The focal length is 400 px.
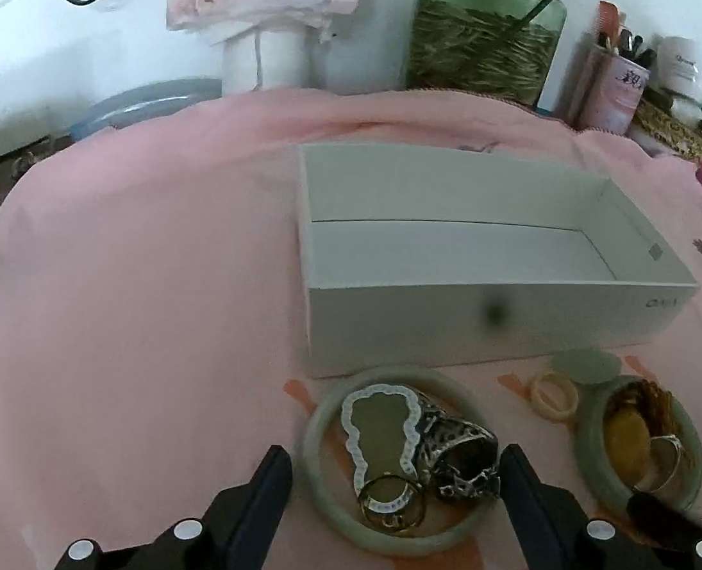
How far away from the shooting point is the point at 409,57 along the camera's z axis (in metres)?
0.29

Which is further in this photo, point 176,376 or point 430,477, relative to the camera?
point 176,376

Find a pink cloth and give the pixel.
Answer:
[94, 364]

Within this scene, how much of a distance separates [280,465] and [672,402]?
0.16m

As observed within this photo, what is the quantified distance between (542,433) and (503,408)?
0.02m

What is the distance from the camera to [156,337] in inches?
5.89

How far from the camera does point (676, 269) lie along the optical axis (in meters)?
0.15

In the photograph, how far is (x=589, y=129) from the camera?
0.31m

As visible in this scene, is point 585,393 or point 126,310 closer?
point 585,393

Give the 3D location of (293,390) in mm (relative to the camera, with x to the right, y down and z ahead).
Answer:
(-21, 37, 137)

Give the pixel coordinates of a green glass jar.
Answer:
(484, 31)

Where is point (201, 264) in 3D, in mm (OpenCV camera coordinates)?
(-71, -11, 179)

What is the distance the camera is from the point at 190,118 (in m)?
0.24

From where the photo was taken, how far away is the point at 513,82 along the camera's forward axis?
0.27 meters

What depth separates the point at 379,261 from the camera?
0.610ft

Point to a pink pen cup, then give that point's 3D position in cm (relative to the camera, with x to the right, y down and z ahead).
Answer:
(618, 86), at (24.4, -20.6, 28.1)

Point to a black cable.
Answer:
[79, 2]

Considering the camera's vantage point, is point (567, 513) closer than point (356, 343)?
Yes

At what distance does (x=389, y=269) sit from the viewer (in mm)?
183

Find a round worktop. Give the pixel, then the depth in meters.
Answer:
(138, 274), 0.174 meters

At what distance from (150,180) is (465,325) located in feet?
0.70

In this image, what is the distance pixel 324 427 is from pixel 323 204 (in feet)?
0.36
